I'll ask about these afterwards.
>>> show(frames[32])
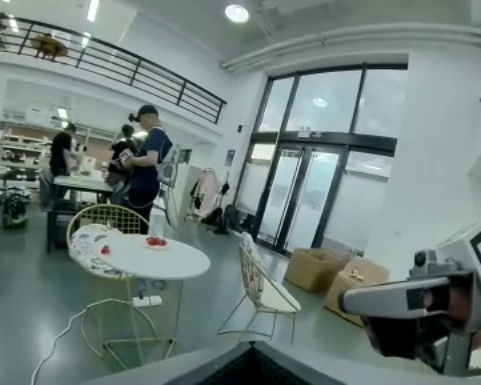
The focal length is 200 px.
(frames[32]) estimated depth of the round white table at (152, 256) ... 0.75 m
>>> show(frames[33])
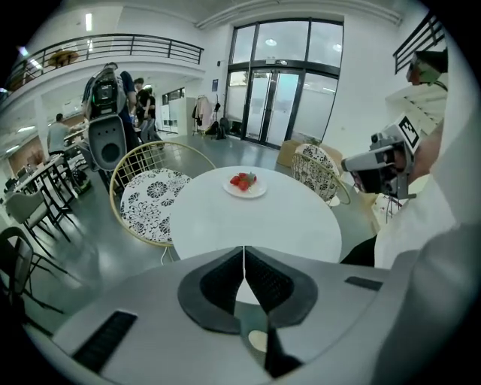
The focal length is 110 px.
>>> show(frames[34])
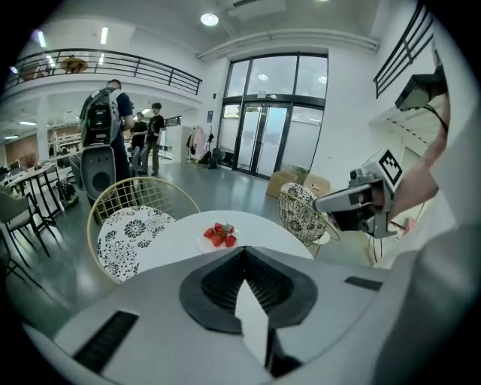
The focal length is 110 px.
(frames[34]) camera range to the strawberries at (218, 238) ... 0.30 m
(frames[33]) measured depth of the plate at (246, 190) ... 0.36 m
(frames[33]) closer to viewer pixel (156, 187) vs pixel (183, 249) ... Pixel (183, 249)
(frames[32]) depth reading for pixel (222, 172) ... 5.34 m
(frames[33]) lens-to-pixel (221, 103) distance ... 3.34 m
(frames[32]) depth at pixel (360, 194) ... 3.37 m
